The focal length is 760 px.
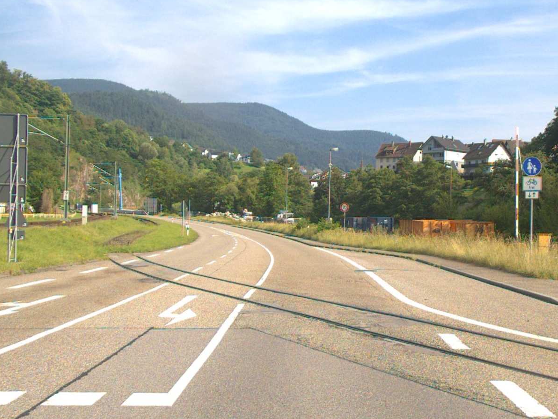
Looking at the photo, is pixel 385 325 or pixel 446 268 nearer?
pixel 385 325

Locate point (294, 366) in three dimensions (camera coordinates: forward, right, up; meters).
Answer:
(7.95, 0.17, -1.58)

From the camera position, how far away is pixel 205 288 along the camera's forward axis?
17568 millimetres

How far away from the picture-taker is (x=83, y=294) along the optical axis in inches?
652

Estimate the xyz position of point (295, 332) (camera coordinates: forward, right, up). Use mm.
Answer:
(10432, 232, -1617)

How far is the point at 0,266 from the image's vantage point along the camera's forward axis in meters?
22.6

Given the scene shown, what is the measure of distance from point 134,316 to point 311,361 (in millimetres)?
5007

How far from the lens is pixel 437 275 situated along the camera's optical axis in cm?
2263

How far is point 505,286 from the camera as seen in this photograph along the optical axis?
1875cm

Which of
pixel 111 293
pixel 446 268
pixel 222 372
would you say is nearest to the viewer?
pixel 222 372

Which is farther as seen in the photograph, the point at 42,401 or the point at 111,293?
the point at 111,293

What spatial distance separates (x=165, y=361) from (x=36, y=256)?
70.0ft

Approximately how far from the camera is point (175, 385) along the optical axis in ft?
22.6

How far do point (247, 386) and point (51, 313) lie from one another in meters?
7.00

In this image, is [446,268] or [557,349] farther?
[446,268]

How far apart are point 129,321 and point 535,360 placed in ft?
19.8

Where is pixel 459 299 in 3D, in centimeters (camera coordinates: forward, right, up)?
(1502, 365, -173)

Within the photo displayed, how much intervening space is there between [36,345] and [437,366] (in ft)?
15.7

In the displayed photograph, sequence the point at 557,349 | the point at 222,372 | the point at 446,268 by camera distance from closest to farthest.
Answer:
the point at 222,372
the point at 557,349
the point at 446,268

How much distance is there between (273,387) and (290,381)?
0.31 metres

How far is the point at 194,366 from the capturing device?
25.6 feet

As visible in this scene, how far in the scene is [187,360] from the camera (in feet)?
27.1

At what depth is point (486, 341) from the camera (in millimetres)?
9660
